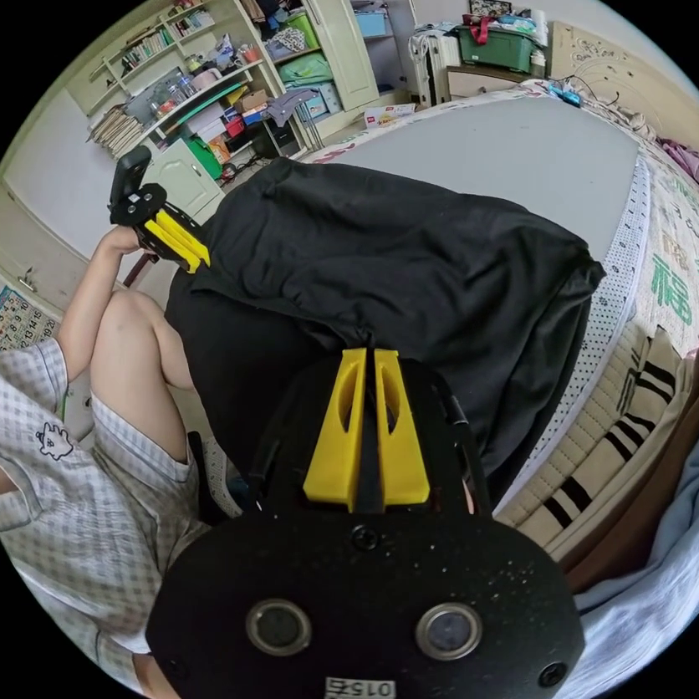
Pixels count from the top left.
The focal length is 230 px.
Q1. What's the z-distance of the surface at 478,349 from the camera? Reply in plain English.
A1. The photo places the surface at 478,349 at a depth of 230 mm.

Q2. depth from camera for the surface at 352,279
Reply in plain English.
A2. The scene depth at the surface at 352,279 is 317 mm.

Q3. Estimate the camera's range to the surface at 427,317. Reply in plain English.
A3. The surface at 427,317 lies at roughly 264 mm from the camera.

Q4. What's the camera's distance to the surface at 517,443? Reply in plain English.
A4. The estimated depth of the surface at 517,443 from the camera is 182 mm.

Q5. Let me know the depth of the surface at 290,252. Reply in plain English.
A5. Along the camera's viewing axis, the surface at 290,252 is 381 mm out.

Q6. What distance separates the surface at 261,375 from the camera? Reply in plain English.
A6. The distance from the camera to the surface at 261,375 is 310 mm.

